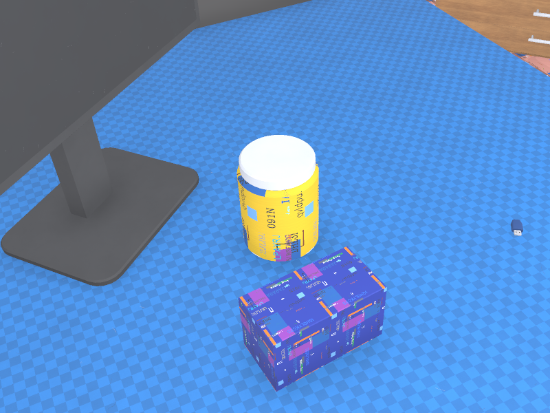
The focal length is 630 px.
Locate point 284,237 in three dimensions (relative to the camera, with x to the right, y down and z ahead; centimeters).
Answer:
(1.1, 3.4, 68.8)

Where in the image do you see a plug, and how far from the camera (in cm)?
(517, 227), 73.6 cm

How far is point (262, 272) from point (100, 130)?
0.39 metres

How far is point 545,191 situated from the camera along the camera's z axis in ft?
2.59

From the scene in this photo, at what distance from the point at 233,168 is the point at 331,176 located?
13.3 centimetres

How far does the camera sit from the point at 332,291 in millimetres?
588

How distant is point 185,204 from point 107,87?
6.82 inches

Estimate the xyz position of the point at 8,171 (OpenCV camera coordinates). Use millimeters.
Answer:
(-265, -35, 624)

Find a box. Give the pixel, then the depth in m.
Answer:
[312, 316], 0.567 m

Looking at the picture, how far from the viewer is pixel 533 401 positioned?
57.6cm

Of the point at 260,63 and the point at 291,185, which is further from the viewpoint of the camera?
the point at 260,63

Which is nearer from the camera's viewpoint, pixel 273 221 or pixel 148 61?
pixel 273 221

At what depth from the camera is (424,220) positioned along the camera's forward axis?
29.94 inches

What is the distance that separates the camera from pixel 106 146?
90.6 centimetres

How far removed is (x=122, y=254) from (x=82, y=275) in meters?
0.05

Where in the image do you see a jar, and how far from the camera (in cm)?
(279, 197), 64.9 cm

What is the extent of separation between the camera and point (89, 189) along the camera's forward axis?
765 mm

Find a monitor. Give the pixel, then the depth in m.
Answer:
(56, 111), 0.665 m

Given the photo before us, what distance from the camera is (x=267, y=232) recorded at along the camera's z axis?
685 mm

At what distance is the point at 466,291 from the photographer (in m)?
0.68

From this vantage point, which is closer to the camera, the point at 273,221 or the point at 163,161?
the point at 273,221
